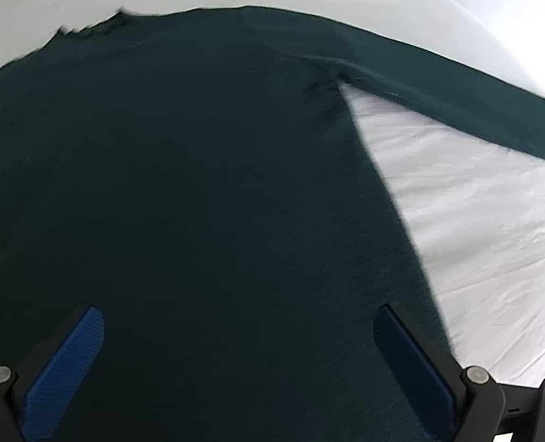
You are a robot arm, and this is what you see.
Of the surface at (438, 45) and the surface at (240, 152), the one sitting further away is the surface at (438, 45).
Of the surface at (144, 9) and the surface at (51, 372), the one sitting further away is the surface at (144, 9).
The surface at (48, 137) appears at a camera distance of 208 mm.
